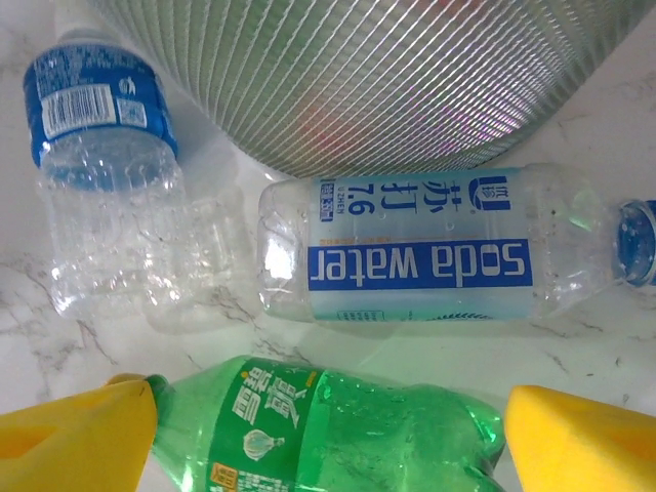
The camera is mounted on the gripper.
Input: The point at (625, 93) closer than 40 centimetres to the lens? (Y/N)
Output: Y
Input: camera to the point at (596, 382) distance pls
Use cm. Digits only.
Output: 17.1
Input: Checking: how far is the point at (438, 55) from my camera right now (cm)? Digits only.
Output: 9.2
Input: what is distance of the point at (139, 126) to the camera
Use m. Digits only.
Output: 0.180
